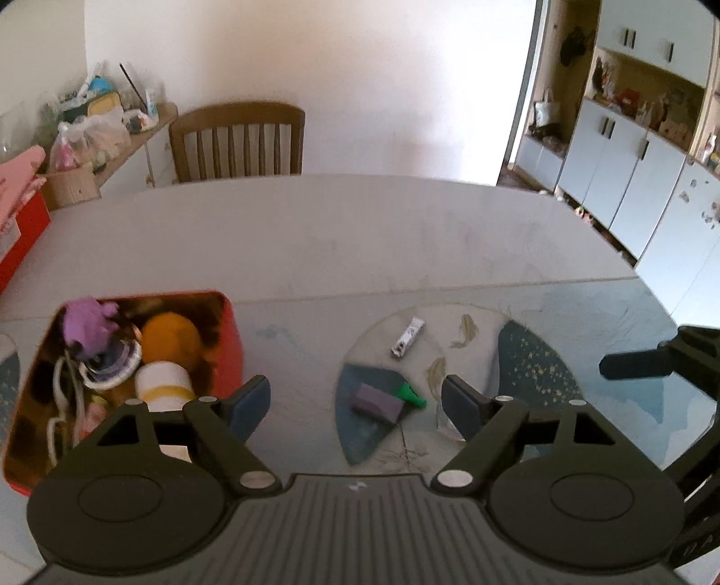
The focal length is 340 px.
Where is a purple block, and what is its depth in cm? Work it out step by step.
Pixel: (378, 402)
Opposite edges: (354, 395), (401, 415)
Apparent size = sqrt((401 - 354)^2 + (415 - 395)^2) = 51 px
True size: about 4.0 cm
Depth = focal length * true size / apparent size = 340 * 4.0 / 51 = 26.7 cm
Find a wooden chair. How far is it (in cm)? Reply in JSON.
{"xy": [237, 115], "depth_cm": 92.3}
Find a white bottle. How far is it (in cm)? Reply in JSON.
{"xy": [162, 383], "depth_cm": 20.1}
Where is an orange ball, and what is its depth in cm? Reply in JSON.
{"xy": [171, 334], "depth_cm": 22.4}
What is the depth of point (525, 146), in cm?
256.4
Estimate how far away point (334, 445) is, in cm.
23.7
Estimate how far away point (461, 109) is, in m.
1.098
